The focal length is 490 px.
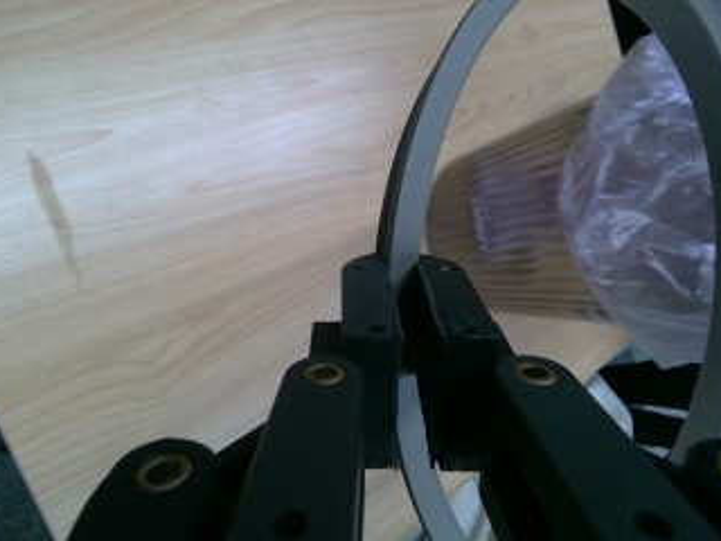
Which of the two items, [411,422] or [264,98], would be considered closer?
[411,422]

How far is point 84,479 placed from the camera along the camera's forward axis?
12.52 inches

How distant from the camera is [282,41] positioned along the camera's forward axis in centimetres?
41.0

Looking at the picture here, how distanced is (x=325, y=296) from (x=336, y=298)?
11 mm

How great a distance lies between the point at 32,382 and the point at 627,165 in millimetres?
377

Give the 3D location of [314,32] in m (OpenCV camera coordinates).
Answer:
(-0.041, -0.209, 0.427)

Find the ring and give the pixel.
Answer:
(408, 192)

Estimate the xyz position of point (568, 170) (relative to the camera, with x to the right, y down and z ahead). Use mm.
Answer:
(111, -54, 262)

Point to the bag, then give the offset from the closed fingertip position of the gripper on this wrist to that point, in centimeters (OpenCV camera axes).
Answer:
[690, 213], offset (16.6, -3.7, 14.7)

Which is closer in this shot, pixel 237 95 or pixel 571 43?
pixel 237 95

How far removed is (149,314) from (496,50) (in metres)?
0.459

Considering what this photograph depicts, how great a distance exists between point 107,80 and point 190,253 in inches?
5.26

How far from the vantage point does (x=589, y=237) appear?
0.264 meters

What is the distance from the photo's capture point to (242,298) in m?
0.380

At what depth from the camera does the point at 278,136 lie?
0.404 metres

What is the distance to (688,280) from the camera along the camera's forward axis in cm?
25.5

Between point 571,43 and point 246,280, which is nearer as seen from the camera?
point 246,280

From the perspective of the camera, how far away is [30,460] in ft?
0.997

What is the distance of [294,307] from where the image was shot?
402mm
